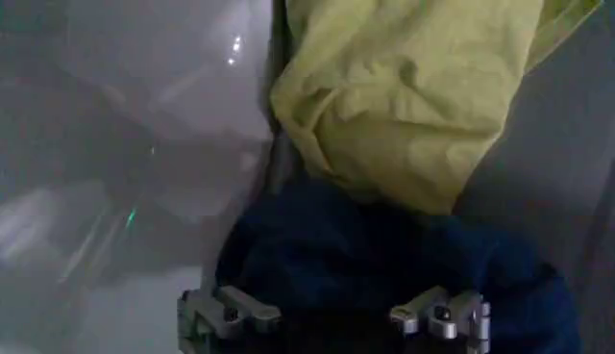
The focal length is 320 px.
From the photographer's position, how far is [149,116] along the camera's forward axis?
5.95 inches

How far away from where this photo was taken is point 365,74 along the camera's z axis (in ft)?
0.55

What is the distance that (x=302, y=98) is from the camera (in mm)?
171

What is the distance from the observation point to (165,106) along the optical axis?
15.3 centimetres

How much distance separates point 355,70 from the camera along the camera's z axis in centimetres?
16.6

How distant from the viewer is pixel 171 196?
167 millimetres

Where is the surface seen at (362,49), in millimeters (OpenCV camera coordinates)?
(28, -68, 165)

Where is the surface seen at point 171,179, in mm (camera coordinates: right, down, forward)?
(-71, -1, 164)

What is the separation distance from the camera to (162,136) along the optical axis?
0.513ft

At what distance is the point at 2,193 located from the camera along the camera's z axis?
127 millimetres

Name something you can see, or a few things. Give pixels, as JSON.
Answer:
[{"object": "yellow-green garment", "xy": [413, 88]}, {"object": "navy garment", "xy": [385, 269]}]
